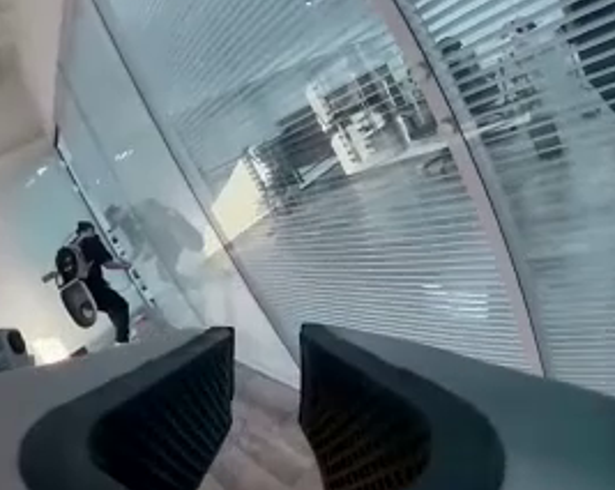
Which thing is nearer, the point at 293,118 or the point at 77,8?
the point at 293,118

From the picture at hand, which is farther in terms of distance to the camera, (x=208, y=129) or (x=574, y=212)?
(x=208, y=129)

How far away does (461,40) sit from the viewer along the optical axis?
1.648 feet

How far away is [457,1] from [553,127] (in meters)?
0.27

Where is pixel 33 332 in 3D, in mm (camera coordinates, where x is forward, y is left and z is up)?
(3354, 3025, -1152)

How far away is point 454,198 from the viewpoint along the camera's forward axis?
686mm

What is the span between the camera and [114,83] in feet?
4.62

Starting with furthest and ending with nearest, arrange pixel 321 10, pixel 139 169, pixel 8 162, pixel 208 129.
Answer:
pixel 8 162, pixel 139 169, pixel 208 129, pixel 321 10

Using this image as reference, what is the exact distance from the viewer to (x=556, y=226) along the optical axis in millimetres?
595

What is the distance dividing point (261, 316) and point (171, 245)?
775 millimetres

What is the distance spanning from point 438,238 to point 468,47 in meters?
0.41

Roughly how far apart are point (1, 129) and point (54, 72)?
6.425 feet

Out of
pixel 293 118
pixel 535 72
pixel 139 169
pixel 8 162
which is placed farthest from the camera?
pixel 8 162

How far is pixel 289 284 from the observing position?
1334 mm

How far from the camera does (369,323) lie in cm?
113.9

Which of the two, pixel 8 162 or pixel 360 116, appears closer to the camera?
pixel 360 116

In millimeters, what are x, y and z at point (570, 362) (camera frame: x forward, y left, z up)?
(740, -607, -299)

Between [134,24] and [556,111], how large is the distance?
4.393 ft

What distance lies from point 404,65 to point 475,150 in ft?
0.68

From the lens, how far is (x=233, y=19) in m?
0.75

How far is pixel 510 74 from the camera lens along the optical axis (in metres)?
0.49

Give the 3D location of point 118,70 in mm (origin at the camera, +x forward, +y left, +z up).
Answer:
(1300, 859, 763)

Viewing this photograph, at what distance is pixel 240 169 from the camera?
3.640ft
